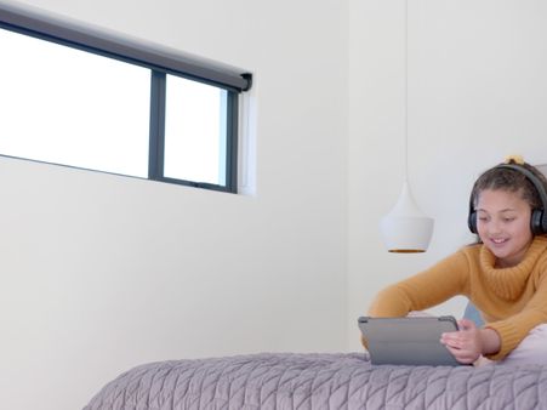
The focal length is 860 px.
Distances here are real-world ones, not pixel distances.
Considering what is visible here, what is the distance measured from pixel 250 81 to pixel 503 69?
113cm

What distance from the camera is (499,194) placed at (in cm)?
206

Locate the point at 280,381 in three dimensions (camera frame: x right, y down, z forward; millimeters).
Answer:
(14, 342, 1668)

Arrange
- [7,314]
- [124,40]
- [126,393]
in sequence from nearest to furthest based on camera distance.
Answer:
[126,393]
[7,314]
[124,40]

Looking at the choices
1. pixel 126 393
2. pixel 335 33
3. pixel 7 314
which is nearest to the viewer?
pixel 126 393

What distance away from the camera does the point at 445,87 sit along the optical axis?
12.9ft

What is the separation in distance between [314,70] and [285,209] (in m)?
0.73

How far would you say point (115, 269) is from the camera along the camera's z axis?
327 centimetres

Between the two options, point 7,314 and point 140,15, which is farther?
point 140,15

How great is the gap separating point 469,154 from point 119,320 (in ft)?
5.51

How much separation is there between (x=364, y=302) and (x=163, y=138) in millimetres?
1275

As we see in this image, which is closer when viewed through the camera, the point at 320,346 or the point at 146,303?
the point at 146,303

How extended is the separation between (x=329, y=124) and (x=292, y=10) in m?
0.58

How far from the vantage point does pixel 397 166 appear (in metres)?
4.09

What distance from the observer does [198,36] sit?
370 centimetres

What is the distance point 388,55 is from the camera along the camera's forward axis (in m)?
4.19

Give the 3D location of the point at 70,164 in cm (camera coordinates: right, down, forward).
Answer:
(-77, -15, 330)

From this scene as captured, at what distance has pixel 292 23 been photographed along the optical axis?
4128 mm

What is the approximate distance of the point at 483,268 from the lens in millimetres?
2065

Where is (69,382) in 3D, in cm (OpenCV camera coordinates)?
(-72, 63, 309)

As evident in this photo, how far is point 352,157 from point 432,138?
486 mm

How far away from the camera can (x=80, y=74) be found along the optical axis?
11.1ft
